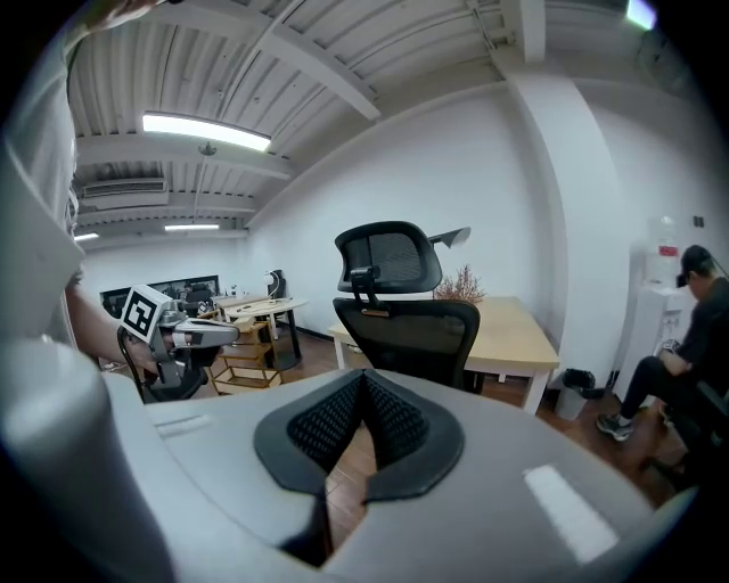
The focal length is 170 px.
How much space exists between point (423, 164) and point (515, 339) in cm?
153.0

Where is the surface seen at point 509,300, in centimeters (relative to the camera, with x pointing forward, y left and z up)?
(100.6, -102.6, -9.7)

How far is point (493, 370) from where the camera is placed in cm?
44.0

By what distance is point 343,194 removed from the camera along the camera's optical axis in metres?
1.891

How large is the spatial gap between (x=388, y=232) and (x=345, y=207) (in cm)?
171.2

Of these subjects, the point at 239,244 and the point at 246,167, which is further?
the point at 239,244

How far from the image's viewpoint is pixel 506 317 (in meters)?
0.722

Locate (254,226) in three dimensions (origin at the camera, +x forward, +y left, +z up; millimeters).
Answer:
(3579, 2658, 1451)

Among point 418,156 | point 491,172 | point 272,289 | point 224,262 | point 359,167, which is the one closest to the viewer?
point 491,172

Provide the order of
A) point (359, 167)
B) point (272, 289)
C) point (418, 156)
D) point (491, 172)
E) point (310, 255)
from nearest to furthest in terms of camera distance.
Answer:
point (491, 172) → point (418, 156) → point (359, 167) → point (310, 255) → point (272, 289)

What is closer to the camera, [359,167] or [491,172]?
[491,172]

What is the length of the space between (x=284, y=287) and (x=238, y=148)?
7.781 ft

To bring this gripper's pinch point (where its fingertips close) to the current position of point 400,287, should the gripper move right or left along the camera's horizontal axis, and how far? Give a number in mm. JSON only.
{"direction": "right", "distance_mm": 93}

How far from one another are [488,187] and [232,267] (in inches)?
215.29

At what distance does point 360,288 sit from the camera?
443mm

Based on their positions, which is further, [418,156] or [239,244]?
[239,244]

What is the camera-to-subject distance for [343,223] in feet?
6.460

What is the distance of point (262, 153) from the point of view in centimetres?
188.7

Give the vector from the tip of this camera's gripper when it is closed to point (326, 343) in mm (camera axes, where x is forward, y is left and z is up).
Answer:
(2297, 563, -781)

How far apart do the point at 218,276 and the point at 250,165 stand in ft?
10.802

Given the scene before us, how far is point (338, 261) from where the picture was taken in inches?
83.25

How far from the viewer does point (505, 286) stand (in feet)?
3.675

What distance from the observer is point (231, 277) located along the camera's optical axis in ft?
13.099

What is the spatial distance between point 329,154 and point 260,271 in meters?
3.062

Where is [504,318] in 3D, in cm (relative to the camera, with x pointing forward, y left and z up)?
(71.9, -69.8, -16.1)

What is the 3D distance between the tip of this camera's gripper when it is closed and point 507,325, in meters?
0.847

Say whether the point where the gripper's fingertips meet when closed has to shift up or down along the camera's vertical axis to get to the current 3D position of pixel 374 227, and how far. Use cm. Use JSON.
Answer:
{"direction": "up", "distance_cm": 20.5}
